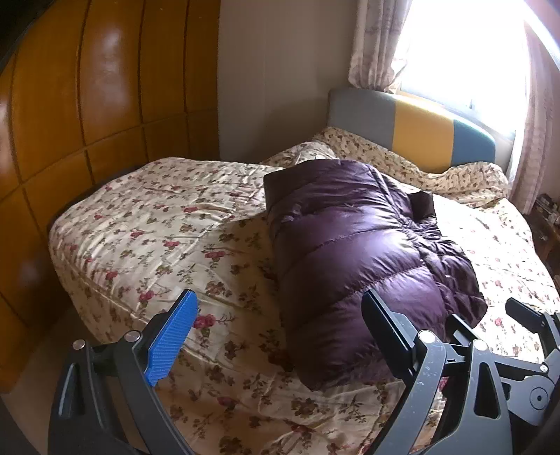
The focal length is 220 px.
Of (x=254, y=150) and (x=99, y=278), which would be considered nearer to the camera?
(x=99, y=278)

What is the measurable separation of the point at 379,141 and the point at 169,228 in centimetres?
107.9

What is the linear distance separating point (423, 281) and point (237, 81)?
1757 mm

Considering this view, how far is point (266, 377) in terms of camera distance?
0.579ft

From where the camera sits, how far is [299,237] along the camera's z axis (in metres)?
0.23

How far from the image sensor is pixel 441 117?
81.5cm

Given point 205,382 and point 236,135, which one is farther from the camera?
point 236,135

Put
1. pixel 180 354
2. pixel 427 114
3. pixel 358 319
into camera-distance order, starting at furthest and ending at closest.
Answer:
pixel 427 114, pixel 180 354, pixel 358 319

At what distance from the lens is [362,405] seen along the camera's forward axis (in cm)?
14.5

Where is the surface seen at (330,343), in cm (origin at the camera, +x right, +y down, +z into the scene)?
(3.6, 7.7, 13.5)

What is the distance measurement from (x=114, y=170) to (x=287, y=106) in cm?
119.7

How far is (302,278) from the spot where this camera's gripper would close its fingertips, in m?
0.06

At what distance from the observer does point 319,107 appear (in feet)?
4.17

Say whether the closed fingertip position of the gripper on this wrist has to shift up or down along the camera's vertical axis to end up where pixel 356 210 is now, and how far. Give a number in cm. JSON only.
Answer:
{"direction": "up", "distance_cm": 6.1}

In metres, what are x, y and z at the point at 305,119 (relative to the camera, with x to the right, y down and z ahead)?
(0.173, -0.803, 1.356)

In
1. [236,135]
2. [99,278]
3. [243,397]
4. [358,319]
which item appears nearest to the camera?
[358,319]

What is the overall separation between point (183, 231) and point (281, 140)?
53.05 inches

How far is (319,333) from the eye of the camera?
0.15 meters

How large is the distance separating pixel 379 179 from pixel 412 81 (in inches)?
55.82

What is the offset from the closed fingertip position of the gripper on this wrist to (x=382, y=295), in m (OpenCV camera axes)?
(0.079, 0.013, 0.018)

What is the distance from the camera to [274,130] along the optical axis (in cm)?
148.5

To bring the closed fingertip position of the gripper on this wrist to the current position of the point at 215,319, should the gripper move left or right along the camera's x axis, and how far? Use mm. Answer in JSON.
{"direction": "left", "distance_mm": 73}

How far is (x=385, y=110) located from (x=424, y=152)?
31.1 centimetres

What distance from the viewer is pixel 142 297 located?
238 millimetres

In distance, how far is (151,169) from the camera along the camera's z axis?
0.65 m

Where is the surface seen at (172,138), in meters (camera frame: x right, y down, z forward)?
(-0.706, -0.623, 1.179)

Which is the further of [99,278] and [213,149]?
[213,149]
